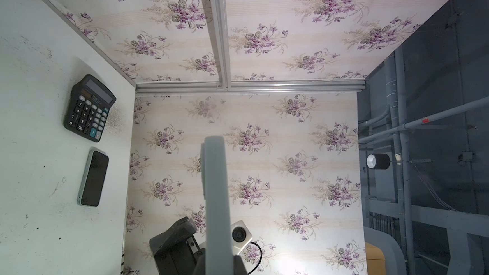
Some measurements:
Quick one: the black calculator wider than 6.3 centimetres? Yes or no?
Yes
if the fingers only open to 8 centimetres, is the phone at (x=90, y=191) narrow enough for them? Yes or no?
Yes
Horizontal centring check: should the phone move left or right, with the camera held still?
Right
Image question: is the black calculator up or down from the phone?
Up
